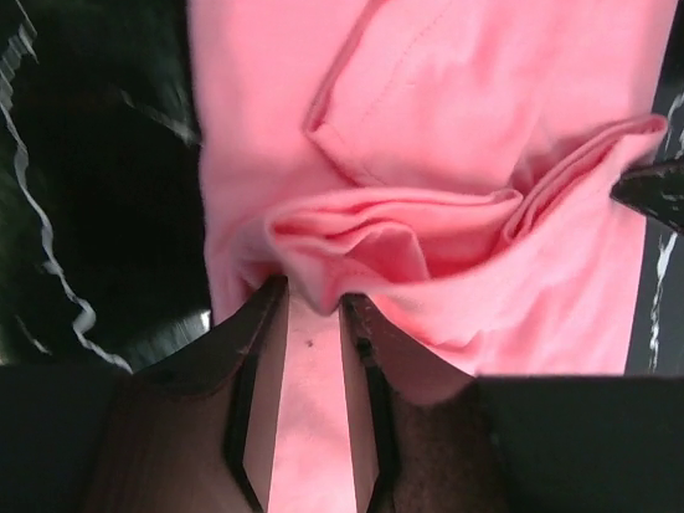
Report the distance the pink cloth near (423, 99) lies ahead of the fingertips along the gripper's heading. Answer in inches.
2.0 inches
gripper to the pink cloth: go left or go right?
right
